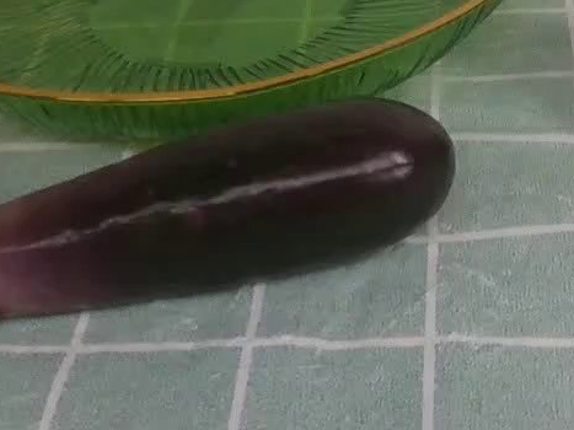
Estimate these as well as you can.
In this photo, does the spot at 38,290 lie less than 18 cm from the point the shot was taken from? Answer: No.
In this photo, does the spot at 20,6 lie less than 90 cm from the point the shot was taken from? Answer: Yes.
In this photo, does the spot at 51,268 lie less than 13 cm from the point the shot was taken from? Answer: No.
